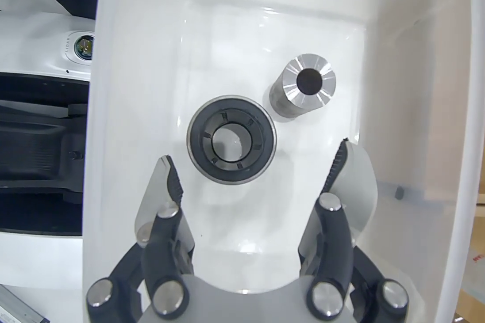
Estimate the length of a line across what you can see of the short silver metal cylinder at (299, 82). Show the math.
Physical size: about 3.6 cm
Edge pixels: (291, 59), (310, 110)
Size in pixels = sqrt((310 - 291)^2 + (110 - 59)^2) = 54 px
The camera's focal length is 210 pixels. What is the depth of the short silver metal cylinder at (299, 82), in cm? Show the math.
Distance from the camera = focal length * physical size / size in pixels = 210 * 3.6 / 54 = 14.0 cm
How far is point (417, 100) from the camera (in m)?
0.14
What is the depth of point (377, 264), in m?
0.16
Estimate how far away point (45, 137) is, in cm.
44.4
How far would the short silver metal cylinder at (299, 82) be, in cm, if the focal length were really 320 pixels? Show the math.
Distance from the camera = focal length * physical size / size in pixels = 320 * 3.6 / 54 = 21.3 cm
